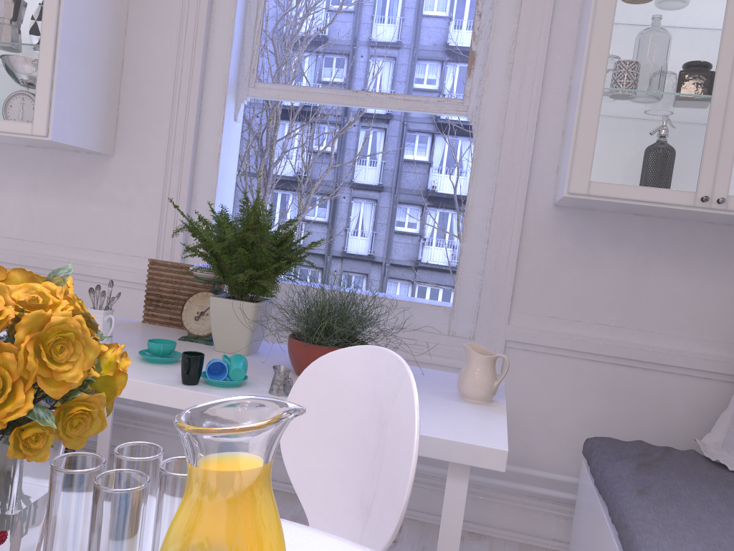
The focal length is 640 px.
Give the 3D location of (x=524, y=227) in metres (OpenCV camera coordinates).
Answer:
(0.58, -0.18, 2.34)

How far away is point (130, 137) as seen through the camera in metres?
2.65

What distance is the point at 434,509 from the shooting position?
7.95 ft

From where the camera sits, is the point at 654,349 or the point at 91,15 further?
the point at 91,15

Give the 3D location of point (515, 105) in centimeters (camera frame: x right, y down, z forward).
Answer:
(55, -63, 233)

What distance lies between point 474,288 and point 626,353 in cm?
59

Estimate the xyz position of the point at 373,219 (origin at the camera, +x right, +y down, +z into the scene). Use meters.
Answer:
(0.06, -0.51, 5.86)

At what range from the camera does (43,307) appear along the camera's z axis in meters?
0.62

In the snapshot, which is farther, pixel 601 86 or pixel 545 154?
pixel 545 154

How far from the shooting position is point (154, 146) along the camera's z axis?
8.63ft

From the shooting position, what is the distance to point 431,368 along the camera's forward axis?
2.44m

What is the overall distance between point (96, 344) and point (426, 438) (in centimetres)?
97

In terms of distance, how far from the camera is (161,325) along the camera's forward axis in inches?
91.1

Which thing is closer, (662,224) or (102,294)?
(102,294)

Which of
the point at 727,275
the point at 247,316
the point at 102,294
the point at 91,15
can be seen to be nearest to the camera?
the point at 102,294

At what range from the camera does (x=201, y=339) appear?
2.11m

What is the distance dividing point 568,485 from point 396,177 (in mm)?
3858

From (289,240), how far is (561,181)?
91cm

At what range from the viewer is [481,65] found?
2481mm

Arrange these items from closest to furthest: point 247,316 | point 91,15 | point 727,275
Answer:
1. point 247,316
2. point 727,275
3. point 91,15

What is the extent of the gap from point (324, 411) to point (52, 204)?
2.03 metres

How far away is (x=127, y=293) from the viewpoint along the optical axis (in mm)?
2686

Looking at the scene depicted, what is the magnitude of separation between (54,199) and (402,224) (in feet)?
11.5
